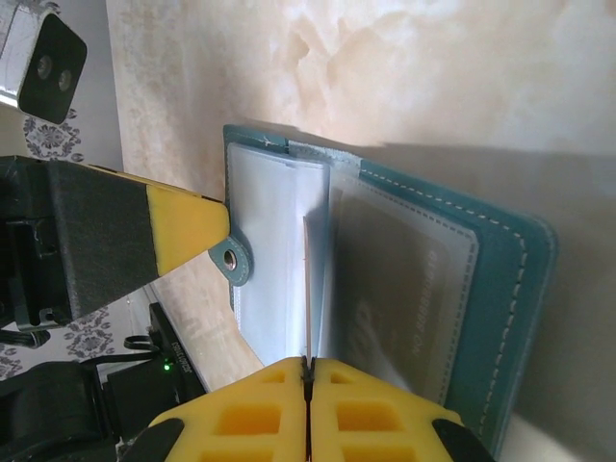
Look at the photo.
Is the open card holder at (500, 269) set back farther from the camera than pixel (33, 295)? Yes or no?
No.
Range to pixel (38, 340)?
0.163 m.
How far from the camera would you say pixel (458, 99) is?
0.087 m.
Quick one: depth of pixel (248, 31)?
0.158 m.
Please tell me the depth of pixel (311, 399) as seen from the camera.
0.070 m.
